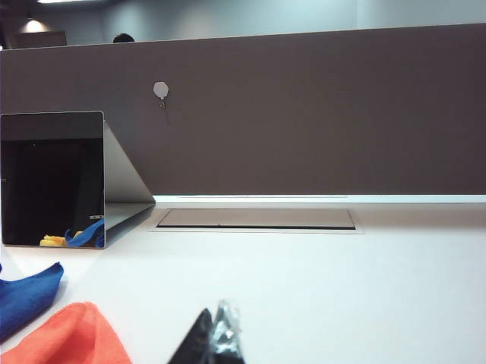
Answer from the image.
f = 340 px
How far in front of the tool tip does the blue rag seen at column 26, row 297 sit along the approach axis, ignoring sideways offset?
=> That'd be 217 mm.
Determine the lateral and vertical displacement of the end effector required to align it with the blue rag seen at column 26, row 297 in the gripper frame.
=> The in-plane displacement from the gripper axis to the blue rag seen at column 26, row 297 amounts to 265 mm left and 260 mm down.
